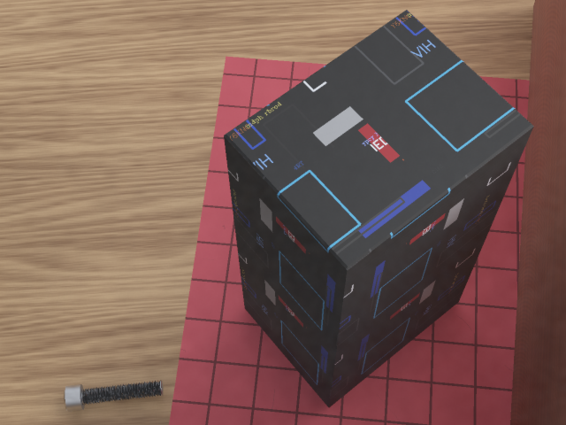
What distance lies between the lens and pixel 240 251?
1.400 ft

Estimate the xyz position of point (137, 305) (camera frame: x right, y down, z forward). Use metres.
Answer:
(-0.075, 0.048, 0.496)

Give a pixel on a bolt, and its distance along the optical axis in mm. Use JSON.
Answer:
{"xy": [109, 393], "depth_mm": 467}

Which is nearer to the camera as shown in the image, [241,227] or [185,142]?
[241,227]

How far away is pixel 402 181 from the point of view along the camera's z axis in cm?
33.1

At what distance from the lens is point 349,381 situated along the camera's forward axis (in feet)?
1.50

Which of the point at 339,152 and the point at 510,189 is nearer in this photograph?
the point at 339,152

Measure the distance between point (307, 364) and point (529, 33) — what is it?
0.25 m

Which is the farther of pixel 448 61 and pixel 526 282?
pixel 526 282

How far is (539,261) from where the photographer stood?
1.483 feet

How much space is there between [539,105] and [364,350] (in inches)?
6.94

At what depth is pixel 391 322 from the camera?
1.386 feet

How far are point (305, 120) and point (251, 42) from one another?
0.24 m

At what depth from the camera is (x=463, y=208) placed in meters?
0.36

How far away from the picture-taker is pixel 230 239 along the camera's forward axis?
1.681 ft

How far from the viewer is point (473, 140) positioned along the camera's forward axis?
33.8cm

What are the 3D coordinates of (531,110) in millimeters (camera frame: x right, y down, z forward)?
(138, -57, 536)

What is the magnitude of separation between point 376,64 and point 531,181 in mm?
183
